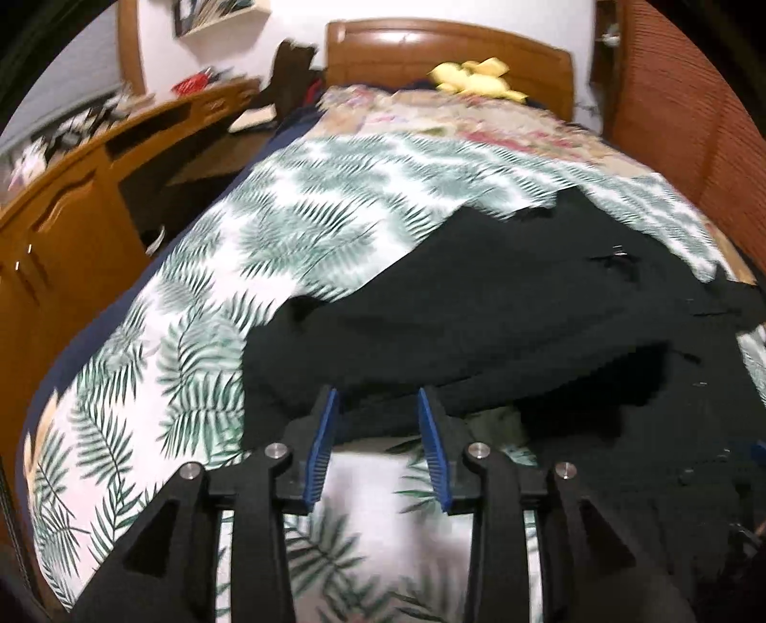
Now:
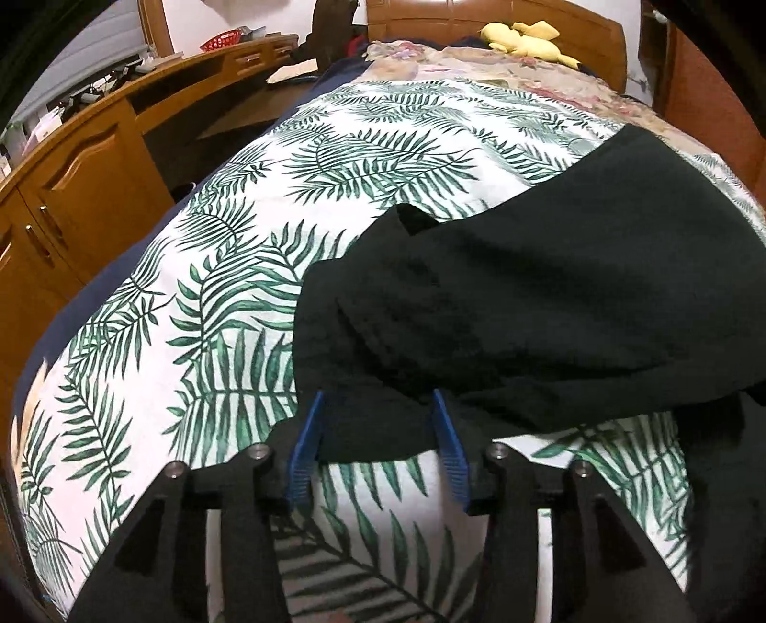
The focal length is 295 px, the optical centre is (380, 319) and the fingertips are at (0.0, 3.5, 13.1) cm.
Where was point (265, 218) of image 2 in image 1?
[220, 288]
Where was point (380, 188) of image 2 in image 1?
[302, 263]
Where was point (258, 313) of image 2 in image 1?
[217, 361]
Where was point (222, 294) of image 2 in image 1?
[193, 347]
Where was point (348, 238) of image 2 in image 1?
[274, 307]
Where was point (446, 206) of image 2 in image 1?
[343, 280]
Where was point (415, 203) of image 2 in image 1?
[319, 281]
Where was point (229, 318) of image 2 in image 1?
[199, 364]
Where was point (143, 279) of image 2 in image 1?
[132, 331]
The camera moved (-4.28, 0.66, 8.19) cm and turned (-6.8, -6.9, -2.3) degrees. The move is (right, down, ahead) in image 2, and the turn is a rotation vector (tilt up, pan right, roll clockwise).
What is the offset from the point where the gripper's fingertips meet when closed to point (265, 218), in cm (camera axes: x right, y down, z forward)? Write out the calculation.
In image 1: (220, 288)
Lens distortion: too large to triangulate
Depth: about 20.5 cm
Right of the camera: about -8.8 cm
Down from the camera: about -7.7 cm
From the fingertips = (right, down, depth) - fingertips = (-8.8, -7.7, 20.5) - (0.0, 3.5, 13.1) = (-8.8, -11.2, 7.4) cm
Between the fingers? no
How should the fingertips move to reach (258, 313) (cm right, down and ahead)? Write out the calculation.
In image 1: (217, 361)
Lens distortion: too large to triangulate
Depth: about 14.9 cm
Right of the camera: about -6.5 cm
Down from the camera: about -0.3 cm
From the fingertips = (right, down, depth) - fingertips = (-6.5, -0.3, 14.9) - (0.0, 3.5, 13.1) = (-6.5, -3.8, 1.8) cm
Between the fingers? no
